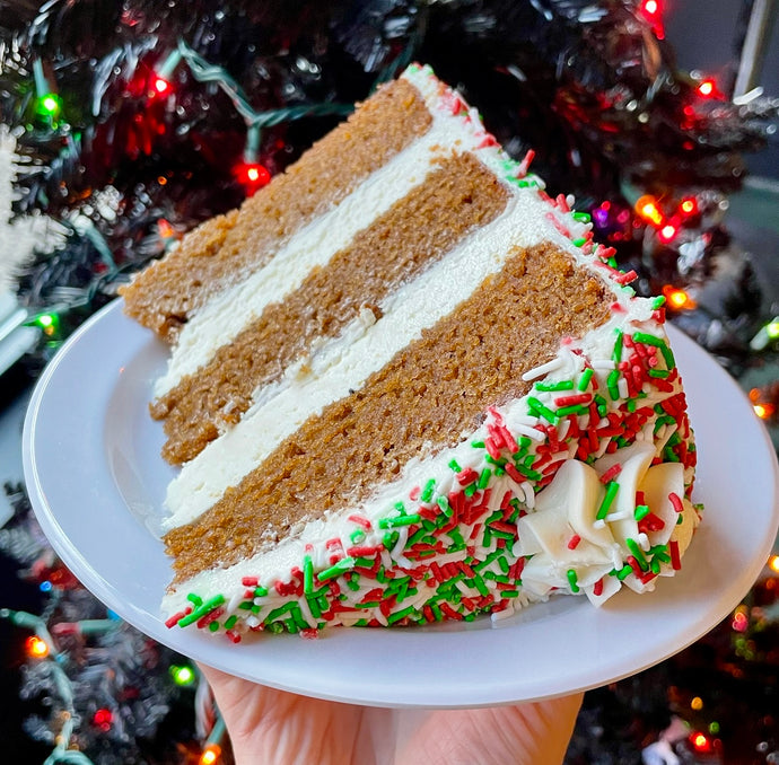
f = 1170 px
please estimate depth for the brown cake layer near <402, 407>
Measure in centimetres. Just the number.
29
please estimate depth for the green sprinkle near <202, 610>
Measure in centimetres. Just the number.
26
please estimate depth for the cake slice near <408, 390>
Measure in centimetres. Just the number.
29
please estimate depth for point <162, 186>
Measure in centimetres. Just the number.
38
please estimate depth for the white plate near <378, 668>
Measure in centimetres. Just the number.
26
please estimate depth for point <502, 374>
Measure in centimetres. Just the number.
28
